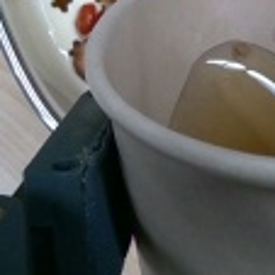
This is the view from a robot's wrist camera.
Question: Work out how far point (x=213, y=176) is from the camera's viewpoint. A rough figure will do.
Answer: 6 centimetres.

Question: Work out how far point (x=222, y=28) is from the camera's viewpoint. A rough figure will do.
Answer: 11 centimetres.

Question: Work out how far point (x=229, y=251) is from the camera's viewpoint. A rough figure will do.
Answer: 7 centimetres.

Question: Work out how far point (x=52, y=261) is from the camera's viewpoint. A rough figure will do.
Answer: 8 centimetres.

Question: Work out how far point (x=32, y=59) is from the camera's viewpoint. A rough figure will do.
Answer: 18 centimetres.

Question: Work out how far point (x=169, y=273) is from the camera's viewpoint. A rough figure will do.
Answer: 8 centimetres.

